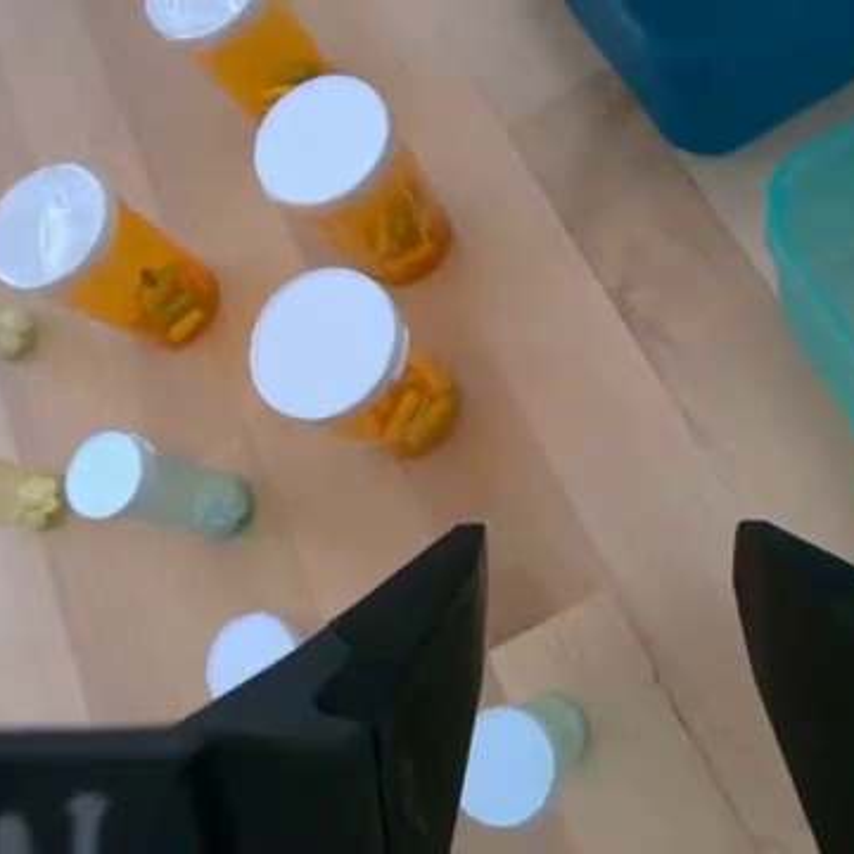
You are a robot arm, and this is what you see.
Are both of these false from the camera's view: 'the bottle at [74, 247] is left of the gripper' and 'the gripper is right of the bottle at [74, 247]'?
no
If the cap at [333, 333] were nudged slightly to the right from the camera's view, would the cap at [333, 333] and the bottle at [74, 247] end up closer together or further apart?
further apart
